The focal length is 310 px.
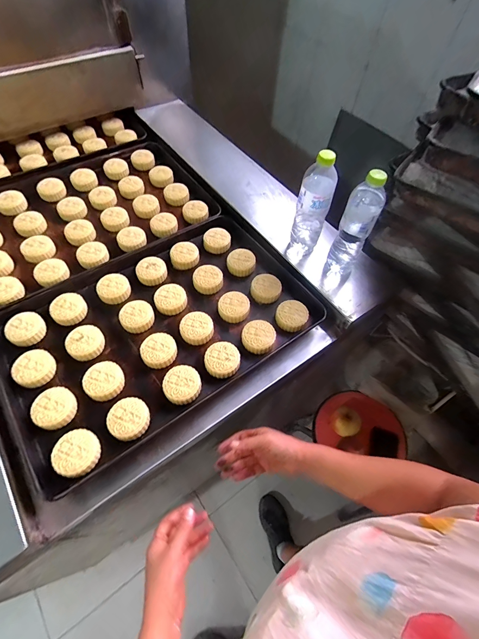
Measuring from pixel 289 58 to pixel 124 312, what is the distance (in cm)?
133.1

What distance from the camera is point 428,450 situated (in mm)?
1412

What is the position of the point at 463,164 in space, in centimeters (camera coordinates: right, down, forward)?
(40.6, -28.0, 56.5)

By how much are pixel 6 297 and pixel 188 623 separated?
1151mm

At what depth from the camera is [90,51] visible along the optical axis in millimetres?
875

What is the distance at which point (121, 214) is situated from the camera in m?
0.803

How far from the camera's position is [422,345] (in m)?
0.839

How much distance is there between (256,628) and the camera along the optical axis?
0.284 metres

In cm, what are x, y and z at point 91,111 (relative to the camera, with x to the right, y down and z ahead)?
(-45.3, -63.8, 95.5)

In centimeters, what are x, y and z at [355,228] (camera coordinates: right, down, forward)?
(22.4, -17.5, 59.9)

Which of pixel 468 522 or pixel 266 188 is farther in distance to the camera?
pixel 266 188

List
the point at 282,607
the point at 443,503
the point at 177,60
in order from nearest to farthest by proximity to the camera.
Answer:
the point at 282,607
the point at 443,503
the point at 177,60

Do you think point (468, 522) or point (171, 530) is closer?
point (468, 522)

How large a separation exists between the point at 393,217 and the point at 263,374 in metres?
0.500

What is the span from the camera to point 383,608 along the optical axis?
0.791ft

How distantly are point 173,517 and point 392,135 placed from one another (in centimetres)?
131.3

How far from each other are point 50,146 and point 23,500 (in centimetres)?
96.2

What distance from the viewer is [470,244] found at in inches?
26.74

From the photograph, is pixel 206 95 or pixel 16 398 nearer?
pixel 16 398

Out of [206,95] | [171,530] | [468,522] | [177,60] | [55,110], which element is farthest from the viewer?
[206,95]

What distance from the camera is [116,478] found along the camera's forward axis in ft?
1.730

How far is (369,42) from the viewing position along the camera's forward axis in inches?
37.20
